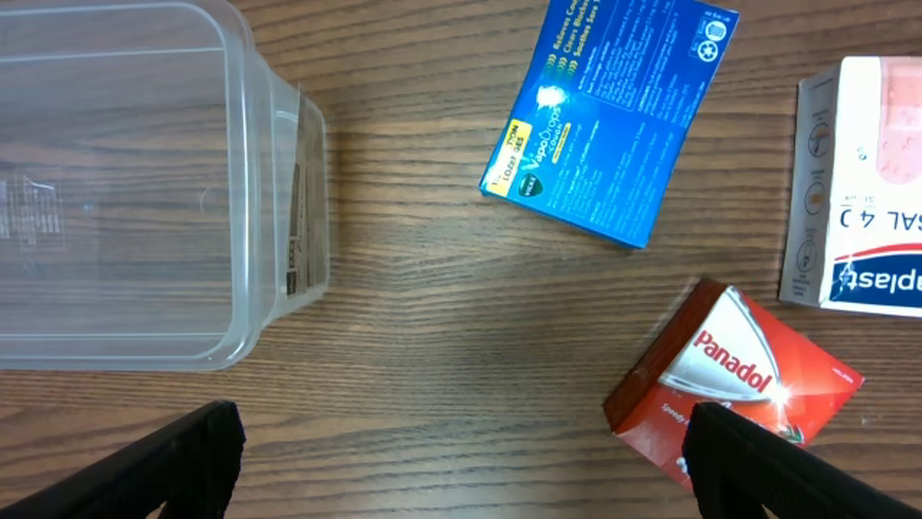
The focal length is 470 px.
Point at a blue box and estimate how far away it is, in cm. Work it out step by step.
Location: (628, 52)
Endpoints: (529, 72), (686, 133)
Span in pixels = sqrt((686 - 529)^2 + (133 - 72)^2) = 168 px
Physical span ≈ 7.6 cm
Distance = focal length * physical span / span in pixels = 470 * 7.6 / 168 = 21.3 cm
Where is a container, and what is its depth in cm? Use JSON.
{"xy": [164, 225], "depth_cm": 27.3}
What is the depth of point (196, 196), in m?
0.270
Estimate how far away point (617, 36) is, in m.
0.209
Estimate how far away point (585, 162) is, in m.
0.213
